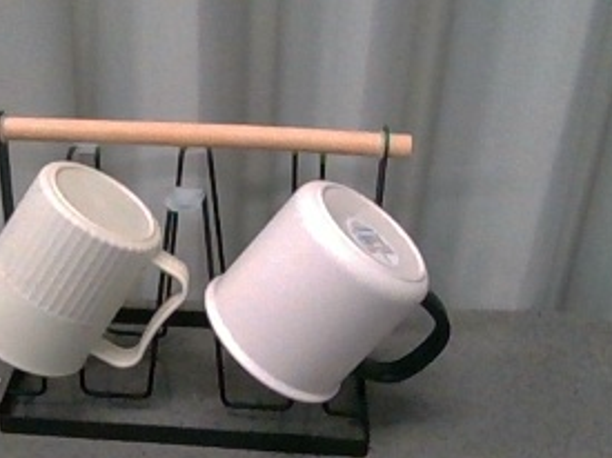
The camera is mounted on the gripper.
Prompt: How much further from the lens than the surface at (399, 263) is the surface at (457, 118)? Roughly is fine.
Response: About 207 mm.

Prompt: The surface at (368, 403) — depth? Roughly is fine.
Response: About 580 mm.

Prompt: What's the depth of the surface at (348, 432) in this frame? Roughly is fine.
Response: About 539 mm.

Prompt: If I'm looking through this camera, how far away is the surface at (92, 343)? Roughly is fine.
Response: About 489 mm.

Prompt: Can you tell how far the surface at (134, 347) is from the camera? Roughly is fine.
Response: About 511 mm.

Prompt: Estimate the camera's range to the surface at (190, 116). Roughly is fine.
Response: About 621 mm.

